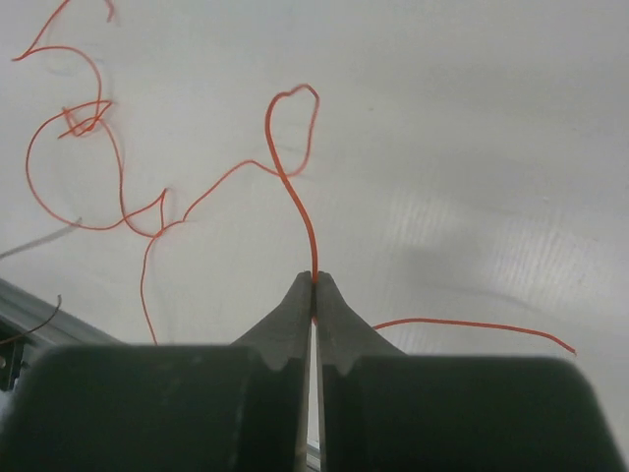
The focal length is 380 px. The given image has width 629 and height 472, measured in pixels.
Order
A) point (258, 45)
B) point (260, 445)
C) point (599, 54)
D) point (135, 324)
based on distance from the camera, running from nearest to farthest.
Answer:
point (260, 445)
point (599, 54)
point (258, 45)
point (135, 324)

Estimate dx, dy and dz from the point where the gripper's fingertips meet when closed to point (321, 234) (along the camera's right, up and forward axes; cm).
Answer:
(0.6, 2.3, 14.5)

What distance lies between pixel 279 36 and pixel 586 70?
21.5 centimetres

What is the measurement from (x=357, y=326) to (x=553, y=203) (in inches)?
8.07

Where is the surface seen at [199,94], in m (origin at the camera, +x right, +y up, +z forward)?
(-0.102, 0.128, 0.334)

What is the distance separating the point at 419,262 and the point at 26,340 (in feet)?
1.462

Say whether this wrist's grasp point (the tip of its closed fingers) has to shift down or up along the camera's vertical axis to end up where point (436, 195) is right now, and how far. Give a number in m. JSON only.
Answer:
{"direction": "up", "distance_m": 0.049}

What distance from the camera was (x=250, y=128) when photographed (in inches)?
12.43

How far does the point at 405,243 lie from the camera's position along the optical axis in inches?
10.69

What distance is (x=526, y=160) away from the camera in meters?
0.242

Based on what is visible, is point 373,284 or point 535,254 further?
point 373,284

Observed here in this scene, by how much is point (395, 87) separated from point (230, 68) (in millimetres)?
143

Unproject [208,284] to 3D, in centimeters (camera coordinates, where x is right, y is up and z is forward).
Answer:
(-9.4, -3.8, 33.6)

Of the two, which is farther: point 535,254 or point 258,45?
point 258,45

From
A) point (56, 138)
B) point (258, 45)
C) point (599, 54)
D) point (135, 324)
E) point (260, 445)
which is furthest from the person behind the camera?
point (56, 138)

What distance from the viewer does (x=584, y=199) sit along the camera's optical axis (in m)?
0.231

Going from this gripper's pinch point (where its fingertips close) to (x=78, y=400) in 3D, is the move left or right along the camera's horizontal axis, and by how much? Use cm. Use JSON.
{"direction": "left", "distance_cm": 1.8}

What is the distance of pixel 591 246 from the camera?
0.230 m

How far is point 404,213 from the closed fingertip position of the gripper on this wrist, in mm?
142

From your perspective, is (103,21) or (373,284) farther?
(103,21)

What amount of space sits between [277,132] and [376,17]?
11.0cm

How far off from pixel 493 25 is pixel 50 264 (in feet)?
1.533

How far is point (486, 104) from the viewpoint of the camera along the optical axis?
25.0 cm

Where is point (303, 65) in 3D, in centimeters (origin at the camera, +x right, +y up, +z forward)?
(-1.0, 13.7, 29.7)

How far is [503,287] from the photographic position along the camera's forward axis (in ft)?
0.815

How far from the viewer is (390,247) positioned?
27.5 centimetres

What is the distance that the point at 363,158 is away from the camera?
281mm
